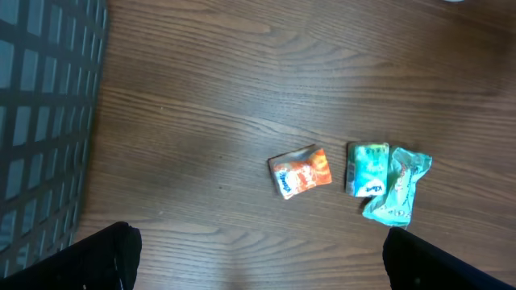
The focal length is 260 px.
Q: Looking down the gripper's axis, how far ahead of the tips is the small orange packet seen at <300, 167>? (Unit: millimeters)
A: Approx. 222 mm
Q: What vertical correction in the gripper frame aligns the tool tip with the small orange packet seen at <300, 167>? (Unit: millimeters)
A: Down by 104 mm
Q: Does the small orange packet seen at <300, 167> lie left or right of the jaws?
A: Right
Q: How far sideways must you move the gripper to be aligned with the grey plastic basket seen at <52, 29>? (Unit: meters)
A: Left by 0.147 m
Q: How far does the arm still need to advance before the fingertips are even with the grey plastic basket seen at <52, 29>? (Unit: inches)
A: Approx. 5.2 in
